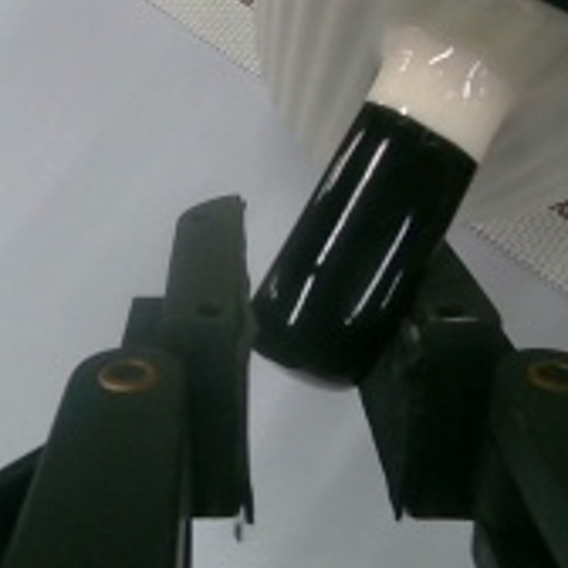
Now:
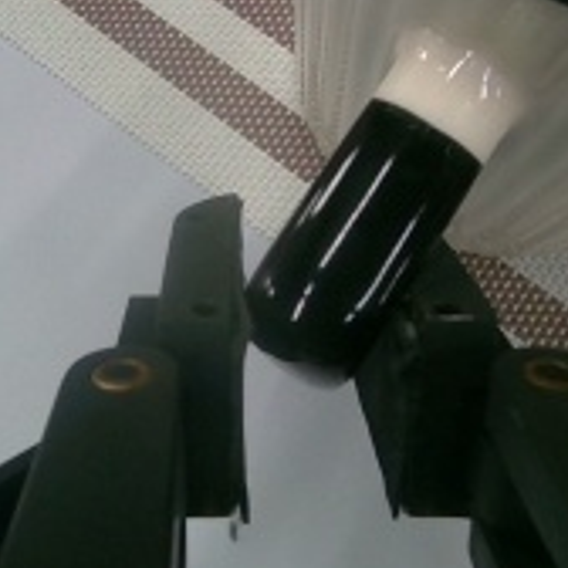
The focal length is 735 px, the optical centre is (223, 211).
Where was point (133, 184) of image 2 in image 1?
[198, 77]
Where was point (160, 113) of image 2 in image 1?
[220, 19]
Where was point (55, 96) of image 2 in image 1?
[133, 9]
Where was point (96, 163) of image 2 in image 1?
[168, 61]
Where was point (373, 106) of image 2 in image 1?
on the gripper
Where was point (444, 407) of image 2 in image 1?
on the gripper
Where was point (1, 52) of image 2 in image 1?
out of view
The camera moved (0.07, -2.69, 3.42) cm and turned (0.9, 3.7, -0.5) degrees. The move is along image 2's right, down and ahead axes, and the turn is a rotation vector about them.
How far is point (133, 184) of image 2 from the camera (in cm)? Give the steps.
Match in image 1: (198, 77)
Lens distortion: small
Corrected for the turn = (198, 77) rotated by (-0.9, -3.7, 0.5) degrees = (152, 88)
Shift in y = 88 − 184 = -96 px
Pixels from centre = 88 − 211 = -123 px
Depth = (focal length × move down − pixels from centre × move ahead) ÷ shift = (735 × (-2.69) − (-123) × 3.42) ÷ (-96) = (-1977.15 − (-420.66)) ÷ (-96) = -1556.49 ÷ (-96) = 16.2 cm
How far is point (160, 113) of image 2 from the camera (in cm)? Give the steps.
Match in image 1: (220, 19)
Lens distortion: small
Corrected for the turn = (220, 19) rotated by (-0.9, -3.7, 0.5) degrees = (174, 31)
Shift in y = 31 − 113 = -82 px
Pixels from centre = 31 − 211 = -180 px
Depth = (focal length × move down − pixels from centre × move ahead) ÷ shift = (735 × (-2.69) − (-180) × 3.42) ÷ (-82) = (-1977.15 − (-615.6)) ÷ (-82) = -1361.55 ÷ (-82) = 16.6 cm
